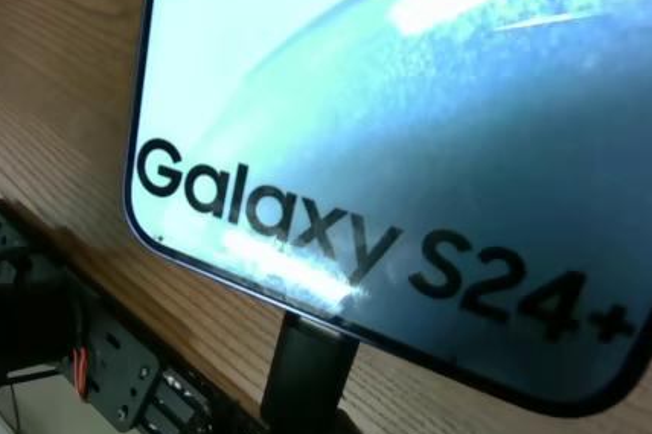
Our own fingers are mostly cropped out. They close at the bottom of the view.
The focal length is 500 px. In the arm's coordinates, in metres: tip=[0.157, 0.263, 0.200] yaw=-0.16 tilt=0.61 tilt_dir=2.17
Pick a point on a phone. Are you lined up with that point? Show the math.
Phone: pixel (444, 156)
Where the gripper would land if it went straight down: (280, 431)
Gap right in the image ~ 0.033 m
Gap up in the image ~ 0.046 m
Image right, in the arm's axes = (cos(yaw), sin(yaw)) = (cos(-0.16), sin(-0.16)) = (0.987, -0.159)
Image up, in the arm's axes = (-sin(yaw), cos(yaw)) = (0.159, 0.987)
Move = gap right * image right + gap up * image up = 0.033 * (0.987, -0.159) + 0.046 * (0.159, 0.987) = (0.040, 0.040) m
Target = tip + move = (0.157, 0.263) + (0.040, 0.040) = (0.197, 0.303) m
Distance to move = sqrt(0.040**2 + 0.040**2) = 0.057 m
Lined up (within 0.02 m)? 0.057 >= 0.02, so no
